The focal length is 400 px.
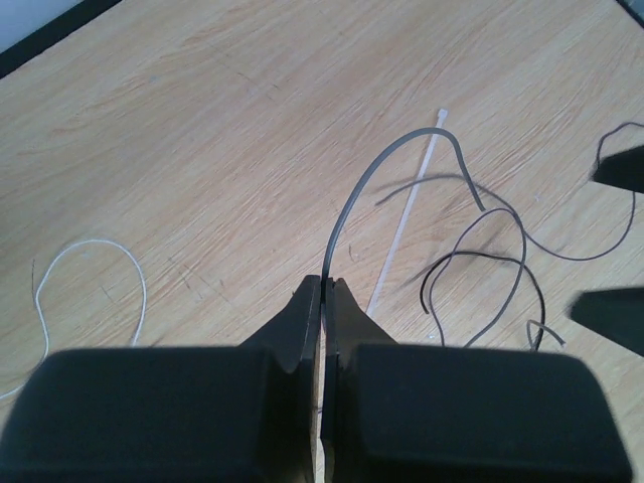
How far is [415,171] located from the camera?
14.83 inches

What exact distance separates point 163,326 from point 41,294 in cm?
10.5

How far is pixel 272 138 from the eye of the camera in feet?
1.208

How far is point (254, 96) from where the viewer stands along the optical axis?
14.67 inches

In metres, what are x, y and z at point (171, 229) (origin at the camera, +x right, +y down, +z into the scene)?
(-0.134, -0.011, 0.347)

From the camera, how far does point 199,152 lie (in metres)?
0.360

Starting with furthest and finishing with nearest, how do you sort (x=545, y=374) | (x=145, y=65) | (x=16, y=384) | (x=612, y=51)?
(x=612, y=51)
(x=145, y=65)
(x=16, y=384)
(x=545, y=374)

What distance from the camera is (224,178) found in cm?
35.9

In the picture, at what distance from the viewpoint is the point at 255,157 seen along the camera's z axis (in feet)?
1.195

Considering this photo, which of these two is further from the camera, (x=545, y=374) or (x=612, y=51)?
(x=612, y=51)

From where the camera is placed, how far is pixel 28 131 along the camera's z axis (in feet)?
1.141

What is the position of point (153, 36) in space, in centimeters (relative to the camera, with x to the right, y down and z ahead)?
(-16.1, -19.6, 37.2)

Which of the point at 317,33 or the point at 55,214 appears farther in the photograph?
the point at 317,33

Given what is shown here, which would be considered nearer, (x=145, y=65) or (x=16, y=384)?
(x=16, y=384)

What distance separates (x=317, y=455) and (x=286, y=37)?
0.385 m

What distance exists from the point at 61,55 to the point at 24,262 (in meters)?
0.192

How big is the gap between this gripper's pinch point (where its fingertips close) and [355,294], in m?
0.210

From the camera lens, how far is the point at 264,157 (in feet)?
1.198

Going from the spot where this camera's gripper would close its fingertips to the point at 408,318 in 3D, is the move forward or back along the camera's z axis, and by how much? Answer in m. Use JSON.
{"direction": "forward", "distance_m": 0.206}

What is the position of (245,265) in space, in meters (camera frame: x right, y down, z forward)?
(-0.069, 0.020, 0.349)

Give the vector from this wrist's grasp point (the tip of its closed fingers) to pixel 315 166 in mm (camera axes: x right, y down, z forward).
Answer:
(0, -89, 219)

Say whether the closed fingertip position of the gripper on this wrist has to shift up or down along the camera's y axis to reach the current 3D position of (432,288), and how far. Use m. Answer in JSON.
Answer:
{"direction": "down", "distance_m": 0.024}

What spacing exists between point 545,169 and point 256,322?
31.8 cm

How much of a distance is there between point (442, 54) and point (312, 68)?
134 mm

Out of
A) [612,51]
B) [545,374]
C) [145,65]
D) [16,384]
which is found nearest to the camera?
[545,374]

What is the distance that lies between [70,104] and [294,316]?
368mm

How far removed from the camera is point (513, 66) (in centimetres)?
40.2
